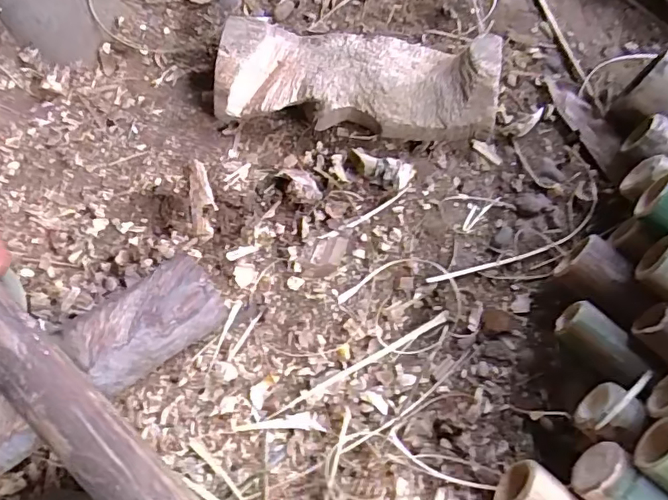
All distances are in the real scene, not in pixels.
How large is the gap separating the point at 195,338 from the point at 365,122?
277mm

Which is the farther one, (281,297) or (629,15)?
(629,15)

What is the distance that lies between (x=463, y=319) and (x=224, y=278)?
0.759 ft

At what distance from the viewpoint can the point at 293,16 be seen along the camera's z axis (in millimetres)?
605

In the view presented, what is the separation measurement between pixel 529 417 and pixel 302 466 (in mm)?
202

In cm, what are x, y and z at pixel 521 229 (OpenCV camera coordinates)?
(18.8, -2.1, 54.6)

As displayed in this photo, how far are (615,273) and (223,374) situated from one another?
35.1 cm

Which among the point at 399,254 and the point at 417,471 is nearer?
the point at 417,471

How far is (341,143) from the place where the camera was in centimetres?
55.7

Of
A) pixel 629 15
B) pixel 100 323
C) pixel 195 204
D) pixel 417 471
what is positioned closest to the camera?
pixel 100 323

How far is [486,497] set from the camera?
46.3 cm

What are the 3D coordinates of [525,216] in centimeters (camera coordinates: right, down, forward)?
(19.6, -3.5, 55.6)

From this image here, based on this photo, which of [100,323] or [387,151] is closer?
[100,323]

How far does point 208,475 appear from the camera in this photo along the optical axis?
434 millimetres

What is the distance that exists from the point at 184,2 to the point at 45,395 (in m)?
0.440

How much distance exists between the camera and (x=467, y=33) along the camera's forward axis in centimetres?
61.6

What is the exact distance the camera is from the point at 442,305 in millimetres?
513

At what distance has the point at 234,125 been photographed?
1.820 ft

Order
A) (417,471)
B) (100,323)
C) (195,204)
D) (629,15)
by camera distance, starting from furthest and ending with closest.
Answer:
(629,15), (195,204), (417,471), (100,323)

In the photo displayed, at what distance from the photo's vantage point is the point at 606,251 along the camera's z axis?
0.486m

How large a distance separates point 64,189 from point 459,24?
0.478 metres

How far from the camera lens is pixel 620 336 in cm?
45.4

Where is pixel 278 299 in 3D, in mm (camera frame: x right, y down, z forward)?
(-54, 47, 504)
